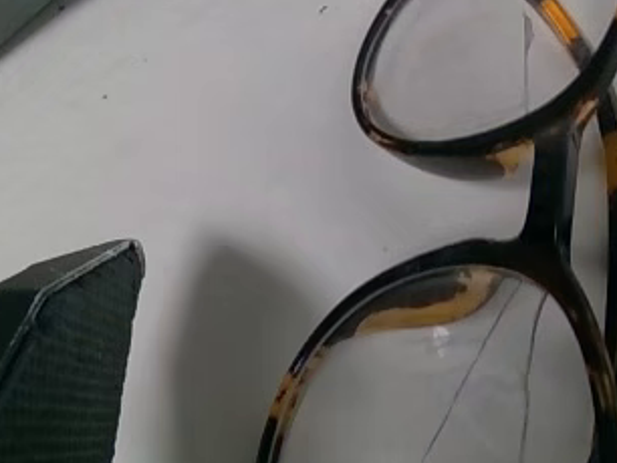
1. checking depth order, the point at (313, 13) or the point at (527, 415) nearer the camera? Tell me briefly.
It's the point at (527, 415).
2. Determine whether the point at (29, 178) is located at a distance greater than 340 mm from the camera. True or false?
False.
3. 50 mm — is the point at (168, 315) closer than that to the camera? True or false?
False.
